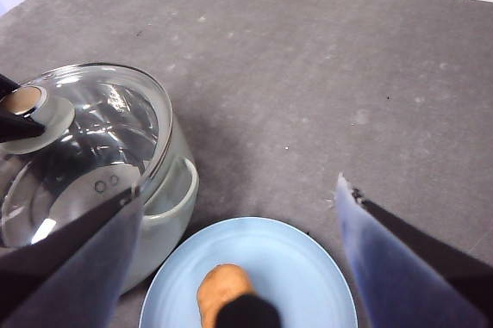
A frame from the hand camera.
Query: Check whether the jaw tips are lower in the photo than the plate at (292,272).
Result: no
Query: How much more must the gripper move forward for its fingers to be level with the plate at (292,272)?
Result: approx. 0.201 m
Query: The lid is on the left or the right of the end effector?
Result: left
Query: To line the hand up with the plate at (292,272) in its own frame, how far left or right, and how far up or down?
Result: 0.053 m to the right / 0.218 m down
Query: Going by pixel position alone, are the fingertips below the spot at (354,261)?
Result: no
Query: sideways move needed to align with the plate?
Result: 0.053 m to the right
